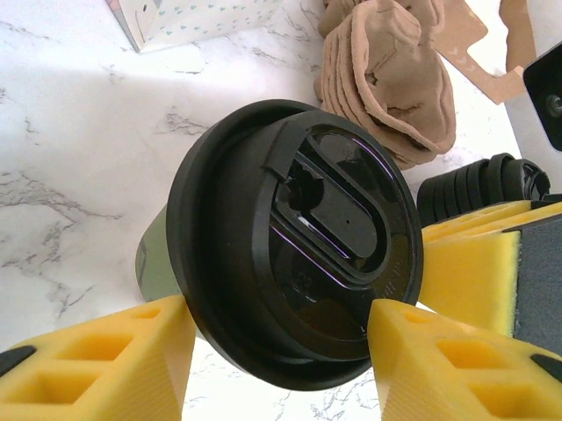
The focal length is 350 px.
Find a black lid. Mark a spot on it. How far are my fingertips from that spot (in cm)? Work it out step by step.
Where the fingertips would meet: pixel (283, 316), depth ≈ 9.5 cm
Black lid: pixel (299, 228), depth ≈ 8.6 cm
Forward = object depth - fingertip depth = 8.6 - 9.5 = -0.9 cm
Right of the fingertips ≈ 0.4 cm
Down from the fingertips ≈ -2.5 cm
Straight-line distance = √(forward² + right² + down²) = √((-0.9)² + 0.4² + (-2.5)²) = 2.7 cm
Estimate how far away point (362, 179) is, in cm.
10.6
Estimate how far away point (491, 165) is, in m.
0.294
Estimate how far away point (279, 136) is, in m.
0.085
